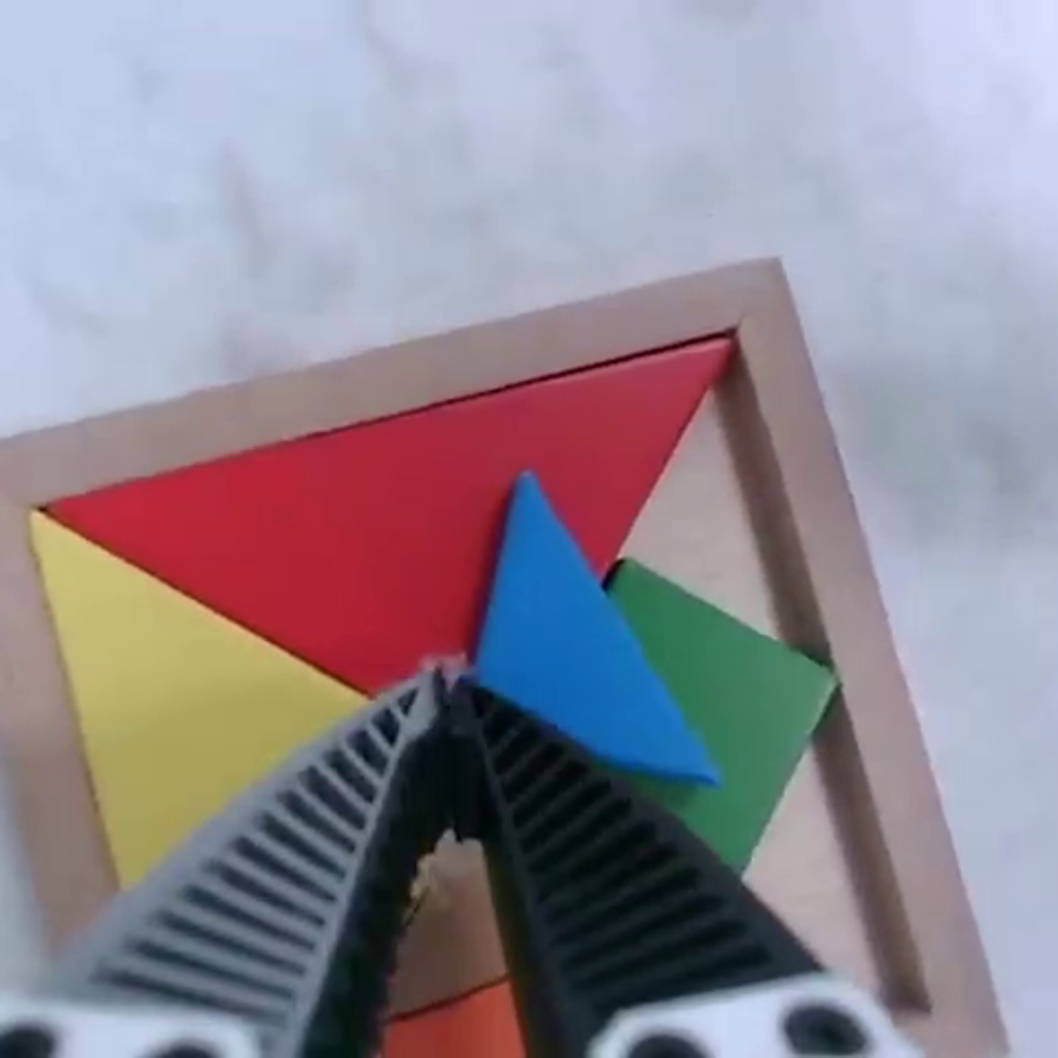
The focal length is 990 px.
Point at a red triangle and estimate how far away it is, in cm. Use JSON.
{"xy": [344, 541], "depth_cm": 12.7}
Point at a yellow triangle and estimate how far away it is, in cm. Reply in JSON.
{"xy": [188, 704], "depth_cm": 12.2}
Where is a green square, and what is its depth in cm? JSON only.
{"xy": [752, 695], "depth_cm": 13.2}
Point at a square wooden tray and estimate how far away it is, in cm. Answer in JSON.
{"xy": [748, 519], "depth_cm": 14.1}
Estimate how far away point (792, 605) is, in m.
0.139
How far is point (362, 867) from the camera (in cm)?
9.3
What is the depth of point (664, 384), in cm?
13.5
